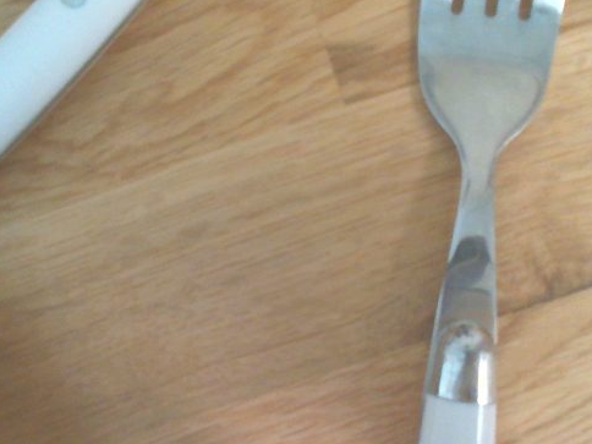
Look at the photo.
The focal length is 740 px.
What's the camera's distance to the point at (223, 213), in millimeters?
145 mm from the camera.
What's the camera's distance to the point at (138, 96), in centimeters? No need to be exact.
Looks like 15 cm.
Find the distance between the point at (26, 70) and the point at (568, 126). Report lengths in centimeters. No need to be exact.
Around 10 cm, point to point.
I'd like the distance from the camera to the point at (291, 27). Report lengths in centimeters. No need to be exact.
I'd estimate 15 cm.
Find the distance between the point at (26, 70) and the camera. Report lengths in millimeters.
Maybe 132 mm.
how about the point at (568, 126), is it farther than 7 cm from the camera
Yes
